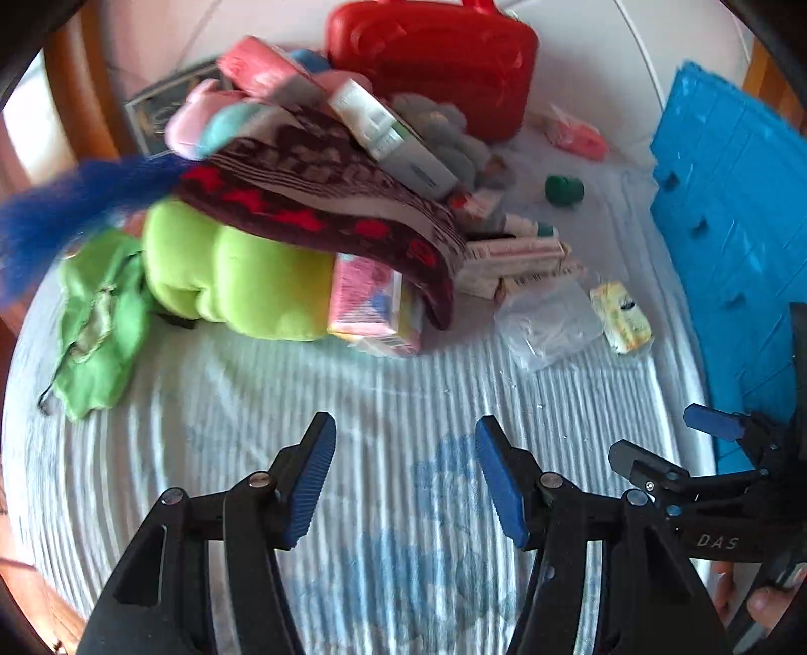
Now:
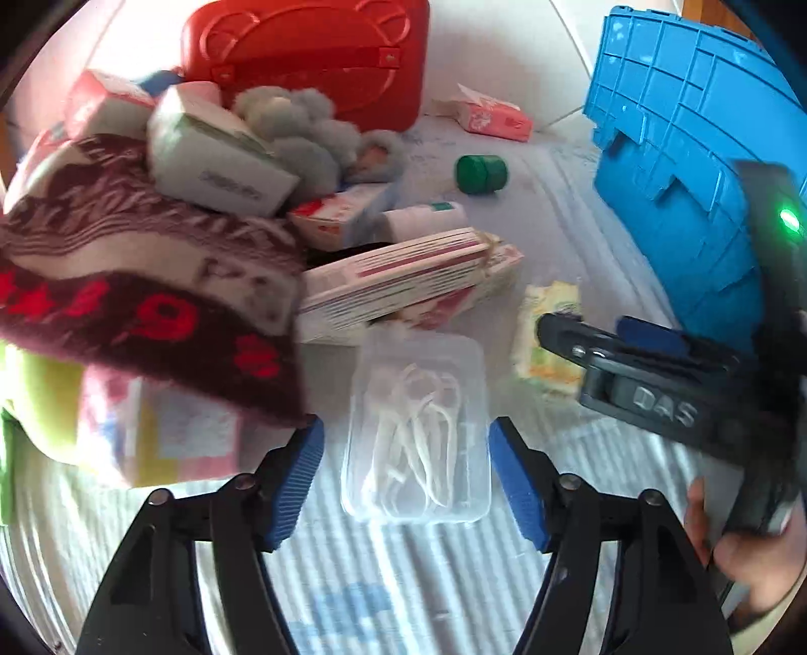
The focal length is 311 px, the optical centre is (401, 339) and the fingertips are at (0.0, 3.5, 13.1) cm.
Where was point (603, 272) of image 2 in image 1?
[642, 278]
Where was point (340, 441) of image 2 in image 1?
[470, 346]
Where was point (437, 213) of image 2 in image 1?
[536, 219]
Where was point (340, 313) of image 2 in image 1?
[474, 274]
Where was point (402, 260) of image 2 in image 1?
[515, 251]
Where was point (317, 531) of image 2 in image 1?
[452, 396]
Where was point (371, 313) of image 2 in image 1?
[490, 277]
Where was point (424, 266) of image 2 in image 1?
[527, 258]
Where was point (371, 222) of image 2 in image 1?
[496, 220]
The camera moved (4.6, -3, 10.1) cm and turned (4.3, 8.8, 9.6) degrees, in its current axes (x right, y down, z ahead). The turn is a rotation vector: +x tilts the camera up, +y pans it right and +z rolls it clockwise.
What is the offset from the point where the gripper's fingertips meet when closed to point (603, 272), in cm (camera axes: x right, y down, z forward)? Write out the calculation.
Same point in image 1: (642, 278)
Lens distortion: too large to triangulate
Depth ≈ 22.8 cm
Right of the camera ≈ 17.9 cm
Down from the camera ≈ -5.9 cm
Offset = (right, down, depth) − fingertips = (17.9, -5.9, 22.8) − (0.0, 3.5, 13.1) = (17.9, -9.4, 9.7) cm
Is that point where the fingertips would close? no
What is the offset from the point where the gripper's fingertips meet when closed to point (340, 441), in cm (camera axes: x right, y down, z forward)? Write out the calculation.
Same point in image 1: (470, 346)
Lens distortion: small
Corrected for the turn = (470, 346) rotated by (-4.3, -8.8, -9.6) degrees = (424, 361)
Disparity in x = 424 − 340 = 84 px
Pixels from centre = 424 − 401 = 23 px
Depth = (focal length × move right − pixels from centre × move ahead) ÷ disparity = (311 × 4.6 − 23 × 10.1) ÷ 84 = (1430.6 − 232.3) ÷ 84 = 1198.3 ÷ 84 = 14.3 cm
Right of the camera ≈ -2.9 cm
Down from the camera ≈ 4.9 cm
Offset = (right, down, depth) − fingertips = (-2.9, 4.9, 14.3) − (0.0, 3.5, 13.1) = (-2.9, 1.4, 1.2) cm
Is that point where the fingertips would close? maybe
